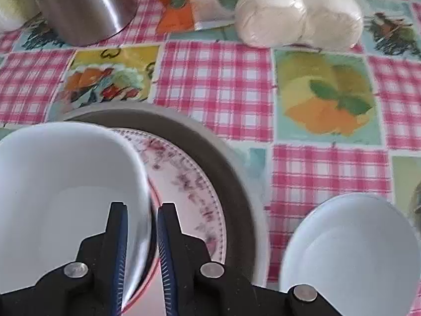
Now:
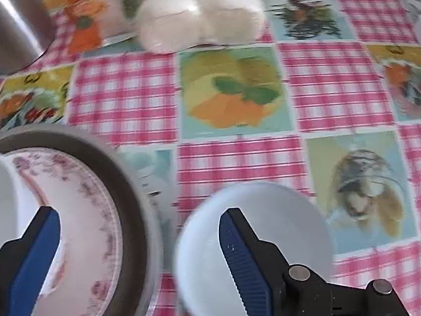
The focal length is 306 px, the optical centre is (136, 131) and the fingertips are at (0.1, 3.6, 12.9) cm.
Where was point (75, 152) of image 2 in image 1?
[175, 139]
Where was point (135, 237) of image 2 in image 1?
[238, 241]
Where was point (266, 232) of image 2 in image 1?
[360, 247]
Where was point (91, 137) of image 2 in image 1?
[194, 124]
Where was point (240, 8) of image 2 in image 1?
[345, 13]
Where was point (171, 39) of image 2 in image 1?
[270, 33]
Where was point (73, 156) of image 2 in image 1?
[172, 143]
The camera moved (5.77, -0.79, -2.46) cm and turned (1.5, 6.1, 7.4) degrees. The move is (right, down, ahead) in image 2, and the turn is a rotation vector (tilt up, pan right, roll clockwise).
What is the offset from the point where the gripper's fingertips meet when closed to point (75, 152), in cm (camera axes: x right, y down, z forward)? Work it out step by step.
In image 1: (175, 139)
Lens distortion: small
Corrected for the turn = (175, 139) rotated by (-1.5, -6.1, -7.4) degrees = (144, 144)
Shift in x = 144 − 75 = 69 px
Pixels from centre = 144 − 136 = 8 px
Depth = (focal length × move right − pixels from centre × move ahead) ÷ shift = (306 × 5.77 − 8 × (-2.46)) ÷ 69 = (1765.62 − (-19.68)) ÷ 69 = 1785.3 ÷ 69 = 25.9 cm
Right of the camera = (x − centre x) × depth ÷ focal length = (75 − 136) × 25.9 ÷ 306 = -5.2 cm
Down from the camera = (y − centre y) × depth ÷ focal length = (152 − 131) × 25.9 ÷ 306 = 1.8 cm
Offset = (right, down, depth) − fingertips = (-5.2, 1.8, 25.9) − (0.1, 3.6, 12.9) = (-5.3, -1.8, 13.0) cm
Between the fingers? no
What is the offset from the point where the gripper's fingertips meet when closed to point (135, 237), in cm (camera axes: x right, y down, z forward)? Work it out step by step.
In image 1: (238, 241)
Lens distortion: too large to triangulate
Depth by eye ≈ 20.9 cm
Right of the camera ≈ -0.1 cm
Down from the camera ≈ 7.6 cm
Offset = (right, down, depth) − fingertips = (-0.1, 7.6, 20.9) − (0.1, 3.6, 12.9) = (-0.2, 4.0, 8.0) cm
Between the fingers? no
